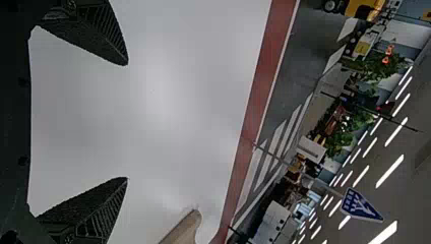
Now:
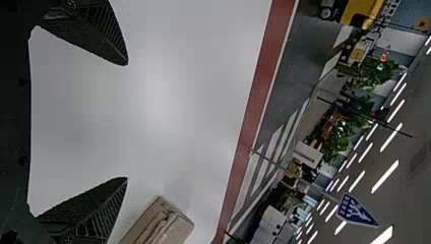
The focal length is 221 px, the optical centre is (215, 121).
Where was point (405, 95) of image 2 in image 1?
[410, 89]
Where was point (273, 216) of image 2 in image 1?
[277, 211]
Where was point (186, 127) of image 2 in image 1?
[185, 122]
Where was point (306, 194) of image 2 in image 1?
[310, 189]
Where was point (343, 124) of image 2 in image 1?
[347, 119]
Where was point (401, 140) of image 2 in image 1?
[406, 135]
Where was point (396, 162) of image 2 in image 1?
[401, 157]
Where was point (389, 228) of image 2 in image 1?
[393, 223]
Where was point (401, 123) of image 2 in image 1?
[406, 117]
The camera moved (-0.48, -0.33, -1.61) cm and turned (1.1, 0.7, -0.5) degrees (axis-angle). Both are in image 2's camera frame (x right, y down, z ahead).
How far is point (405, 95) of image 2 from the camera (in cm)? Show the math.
Match in image 1: (410, 89)
Lens distortion: small
Corrected for the turn = (410, 89) rotated by (-1.1, -0.7, 0.5) degrees = (405, 95)
Shift in x = 405 - 405 = 0 px, too small to triangulate
Depth by eye ≈ 782.2 cm
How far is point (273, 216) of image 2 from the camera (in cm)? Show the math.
Match in image 1: (277, 211)
Lens distortion: small
Corrected for the turn = (277, 211) rotated by (-1.1, -0.7, 0.5) degrees = (274, 216)
Shift in x = 274 - 273 = 1 px, too small to triangulate
Depth by eye ≈ 723.1 cm
